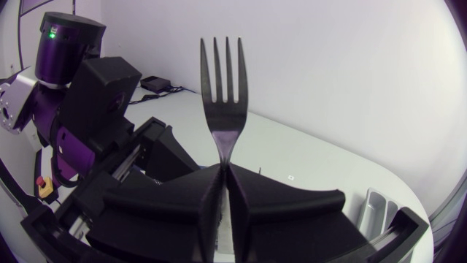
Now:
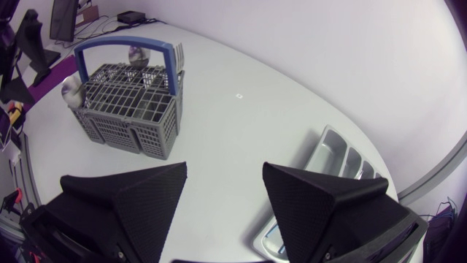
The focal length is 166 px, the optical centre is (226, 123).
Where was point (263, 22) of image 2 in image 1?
[298, 90]
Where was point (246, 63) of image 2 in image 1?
[288, 136]
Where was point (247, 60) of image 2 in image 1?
[287, 131]
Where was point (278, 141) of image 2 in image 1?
hidden
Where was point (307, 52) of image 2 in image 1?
[342, 115]
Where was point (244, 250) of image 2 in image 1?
out of view
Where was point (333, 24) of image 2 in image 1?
[363, 83]
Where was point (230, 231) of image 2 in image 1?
out of view
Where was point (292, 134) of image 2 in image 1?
hidden
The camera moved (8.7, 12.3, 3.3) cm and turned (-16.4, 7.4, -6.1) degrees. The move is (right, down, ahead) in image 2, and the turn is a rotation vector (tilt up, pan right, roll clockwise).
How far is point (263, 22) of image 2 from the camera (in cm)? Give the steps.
Same point in image 1: (298, 90)
Lens distortion: too large to triangulate
Depth by eye ~ 55.9 cm
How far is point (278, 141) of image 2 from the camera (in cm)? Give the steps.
Same point in image 1: hidden, so can't triangulate
Depth by eye ~ 40.2 cm
